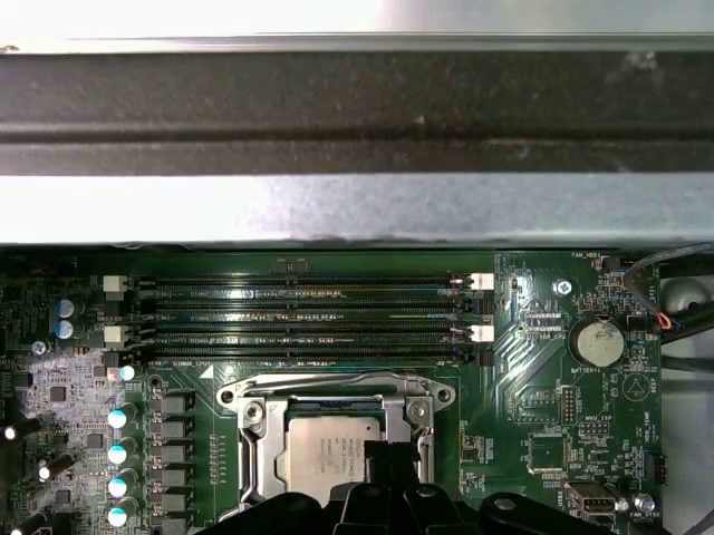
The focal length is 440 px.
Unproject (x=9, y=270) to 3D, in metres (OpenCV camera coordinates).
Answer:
(-0.153, -0.001, 0.192)

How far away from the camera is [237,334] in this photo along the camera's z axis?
7.51 inches

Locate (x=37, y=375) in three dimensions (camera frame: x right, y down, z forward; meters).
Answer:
(-0.141, 0.045, 0.192)

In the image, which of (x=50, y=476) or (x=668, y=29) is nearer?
(x=50, y=476)

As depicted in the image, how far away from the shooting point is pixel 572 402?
0.631 feet

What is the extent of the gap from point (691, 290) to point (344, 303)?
0.543 feet

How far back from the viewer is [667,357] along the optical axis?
205 millimetres

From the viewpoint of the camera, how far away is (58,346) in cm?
19.2

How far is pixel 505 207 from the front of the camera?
44 mm

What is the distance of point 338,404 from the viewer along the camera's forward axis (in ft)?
0.617

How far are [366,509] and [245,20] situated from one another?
0.733 feet

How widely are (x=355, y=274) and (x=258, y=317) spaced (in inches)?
1.80

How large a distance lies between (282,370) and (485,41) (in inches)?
7.33

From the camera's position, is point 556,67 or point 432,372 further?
point 432,372

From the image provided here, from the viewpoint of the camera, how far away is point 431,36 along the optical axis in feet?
0.713

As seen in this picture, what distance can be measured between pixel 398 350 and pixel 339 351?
2.5 centimetres

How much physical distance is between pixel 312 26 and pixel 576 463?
23.9cm

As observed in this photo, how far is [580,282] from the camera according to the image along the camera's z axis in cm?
19.3

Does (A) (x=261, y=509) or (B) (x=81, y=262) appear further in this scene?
(B) (x=81, y=262)

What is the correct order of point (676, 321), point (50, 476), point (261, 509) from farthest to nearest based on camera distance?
point (676, 321) → point (50, 476) → point (261, 509)

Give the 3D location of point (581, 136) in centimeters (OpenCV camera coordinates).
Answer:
(2.2, -1.4, 4.3)

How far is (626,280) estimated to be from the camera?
0.180m

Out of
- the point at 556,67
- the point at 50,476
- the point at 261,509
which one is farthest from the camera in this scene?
the point at 50,476
